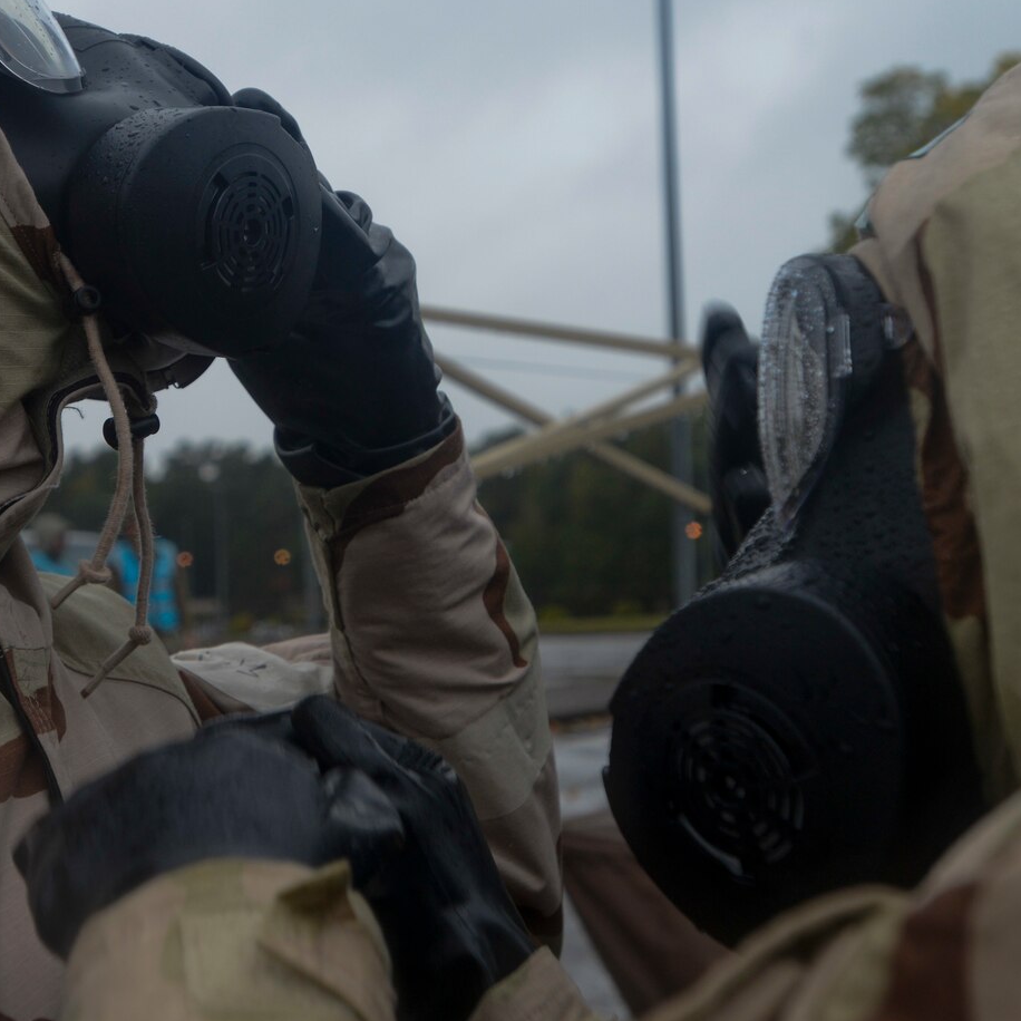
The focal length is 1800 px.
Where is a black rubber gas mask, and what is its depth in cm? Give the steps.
Pixel: (805, 649)
Opposite edges: (758, 923), (858, 268)
Apparent span = √((858 - 758)² + (923 - 268)²) = 663 px
Actual span ≈ 18.6 cm
Distance from the camera = focal length · actual span / apparent span = 1800 · 18.6 / 663 = 50.5 cm
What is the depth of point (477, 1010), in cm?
55.8
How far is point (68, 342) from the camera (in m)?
0.729
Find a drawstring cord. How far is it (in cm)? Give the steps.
Pixel: (123, 490)
Opposite edges: (65, 254), (123, 660)
Apparent span = √((123 - 65)² + (660 - 254)²) = 410 px
Actual span ≈ 16.7 cm
Distance from the camera = focal length · actual span / apparent span = 1800 · 16.7 / 410 = 73.3 cm
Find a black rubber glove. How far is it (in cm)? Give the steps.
Pixel: (350, 350)
Opposite edges: (270, 96), (363, 475)
Apparent span = √((363 - 270)² + (475 - 96)²) = 390 px
Actual span ≈ 17.7 cm
Distance from the camera = focal length · actual span / apparent span = 1800 · 17.7 / 390 = 81.7 cm
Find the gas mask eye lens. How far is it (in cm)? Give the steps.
Pixel: (800, 379)
Opposite edges: (785, 526), (809, 256)
Apparent span = √((809 - 785)² + (526 - 256)²) = 271 px
Actual span ≈ 7.8 cm
Distance from the camera = focal length · actual span / apparent span = 1800 · 7.8 / 271 = 51.8 cm
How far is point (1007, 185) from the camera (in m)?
0.465
